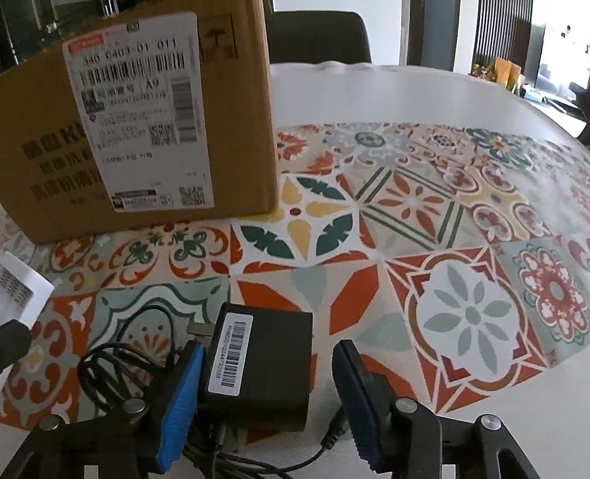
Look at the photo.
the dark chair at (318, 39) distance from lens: 629 mm
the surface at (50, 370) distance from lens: 126 mm
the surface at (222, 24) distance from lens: 114 mm
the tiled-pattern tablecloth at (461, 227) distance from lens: 202 mm
